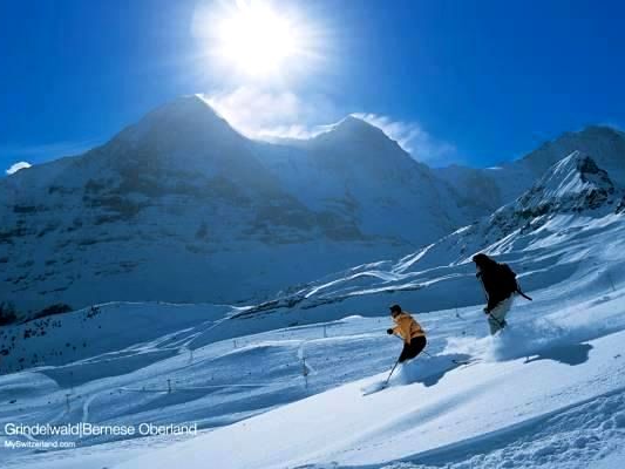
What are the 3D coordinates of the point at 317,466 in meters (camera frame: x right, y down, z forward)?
(0.03, 1.57, 3.63)

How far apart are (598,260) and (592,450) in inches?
1644

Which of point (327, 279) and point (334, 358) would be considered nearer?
point (334, 358)

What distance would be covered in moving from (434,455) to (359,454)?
0.67 m

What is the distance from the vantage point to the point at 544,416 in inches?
126

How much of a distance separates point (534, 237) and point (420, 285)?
27.8m

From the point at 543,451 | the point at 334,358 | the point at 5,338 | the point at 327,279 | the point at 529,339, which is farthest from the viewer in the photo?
the point at 327,279

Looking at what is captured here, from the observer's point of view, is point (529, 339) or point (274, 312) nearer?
point (529, 339)

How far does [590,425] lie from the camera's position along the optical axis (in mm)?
2986

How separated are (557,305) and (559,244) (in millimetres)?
31140

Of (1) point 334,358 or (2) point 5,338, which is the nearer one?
(1) point 334,358

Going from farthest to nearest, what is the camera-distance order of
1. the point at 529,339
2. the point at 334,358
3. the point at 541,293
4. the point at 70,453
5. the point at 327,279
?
the point at 327,279, the point at 541,293, the point at 334,358, the point at 70,453, the point at 529,339

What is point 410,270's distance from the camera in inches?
2954

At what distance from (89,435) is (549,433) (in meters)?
13.9

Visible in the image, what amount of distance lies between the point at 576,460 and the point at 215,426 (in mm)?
11307

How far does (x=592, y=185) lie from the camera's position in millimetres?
68165

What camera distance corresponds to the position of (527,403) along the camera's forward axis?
11.7 ft

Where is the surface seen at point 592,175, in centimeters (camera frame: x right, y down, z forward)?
(3911, -825, 7405)

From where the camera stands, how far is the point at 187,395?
16.9 m

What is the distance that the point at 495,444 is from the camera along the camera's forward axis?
3078 millimetres

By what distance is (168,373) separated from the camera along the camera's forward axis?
2169 cm

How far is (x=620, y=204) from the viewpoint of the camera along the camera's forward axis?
60.5 meters

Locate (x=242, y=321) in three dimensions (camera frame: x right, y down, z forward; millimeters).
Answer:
(-5183, 6451, 39558)
